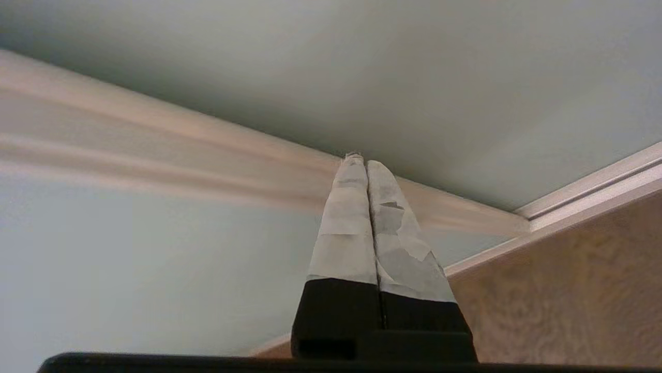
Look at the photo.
Input: The point at (545, 242): less than 30 cm from camera?
Options: No | Yes
Output: No
Input: what depth is the point at (525, 249) at
Options: 45.0 cm | 92.0 cm | 31.4 cm | 64.3 cm
Output: 64.3 cm
Input: distance from the point at (511, 261) to the point at (485, 356)?
Options: 18.9 cm | 9.2 cm
Output: 18.9 cm
Input: I'd like to know the distance between the point at (593, 342) and the point at (524, 313).
Options: 10.7 cm | 98.5 cm | 22.4 cm | 46.9 cm
Output: 10.7 cm
Input: how far between the point at (525, 249) and the point at (549, 326)
Options: 14.0 cm | 6.5 cm | 3.0 cm | 30.2 cm
Output: 14.0 cm
Input: Distance of the point at (511, 261) from camera < 200 cm?
Options: No | Yes
Output: Yes
